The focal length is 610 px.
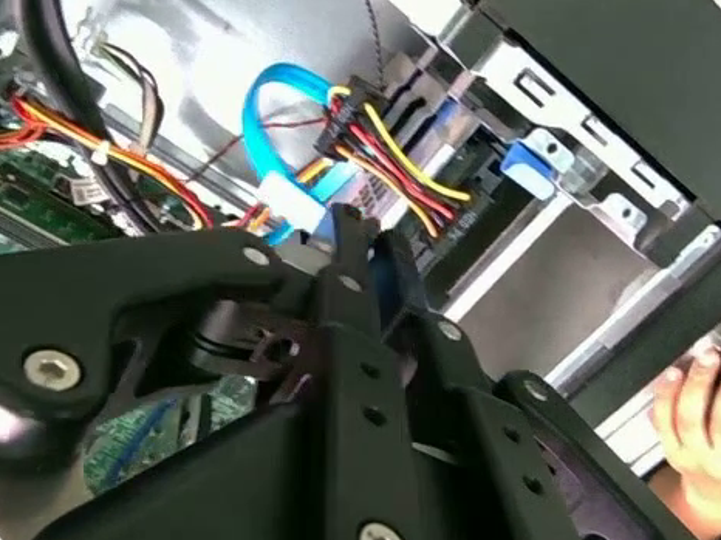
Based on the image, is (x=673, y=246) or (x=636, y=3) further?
(x=673, y=246)

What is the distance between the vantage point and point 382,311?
138 millimetres

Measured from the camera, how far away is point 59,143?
11.99 inches

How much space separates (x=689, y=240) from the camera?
19.6 centimetres

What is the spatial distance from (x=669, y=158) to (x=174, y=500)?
0.165 metres

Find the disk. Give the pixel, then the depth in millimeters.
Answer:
(528, 158), 186 millimeters

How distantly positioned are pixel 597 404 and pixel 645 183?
7.8 centimetres

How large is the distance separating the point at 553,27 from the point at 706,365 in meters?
0.349

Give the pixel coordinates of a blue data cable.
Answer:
(252, 121)

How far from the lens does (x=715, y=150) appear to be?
17.8 cm

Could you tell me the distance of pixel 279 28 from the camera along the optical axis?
1.009 feet

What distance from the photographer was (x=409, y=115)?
0.246 metres

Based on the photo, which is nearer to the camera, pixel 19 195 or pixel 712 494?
pixel 19 195

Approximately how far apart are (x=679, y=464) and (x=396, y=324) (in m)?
0.403

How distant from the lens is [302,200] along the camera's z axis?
6.36 inches

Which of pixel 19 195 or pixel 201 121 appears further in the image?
pixel 201 121

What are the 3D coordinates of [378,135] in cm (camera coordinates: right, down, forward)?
(0.5, -4.0, 18.4)

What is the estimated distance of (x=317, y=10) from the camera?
0.306m

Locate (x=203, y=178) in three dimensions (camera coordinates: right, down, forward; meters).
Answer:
(-0.088, -0.051, 0.340)
